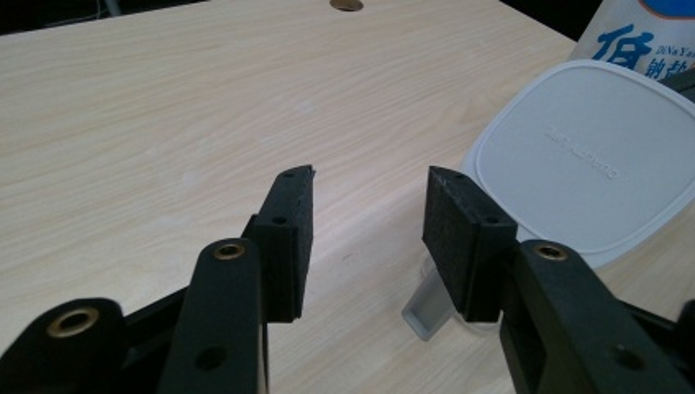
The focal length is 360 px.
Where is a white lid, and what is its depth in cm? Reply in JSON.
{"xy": [581, 158], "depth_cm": 16.2}
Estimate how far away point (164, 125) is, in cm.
32.3
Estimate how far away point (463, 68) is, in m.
0.438
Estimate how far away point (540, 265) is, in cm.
7.0
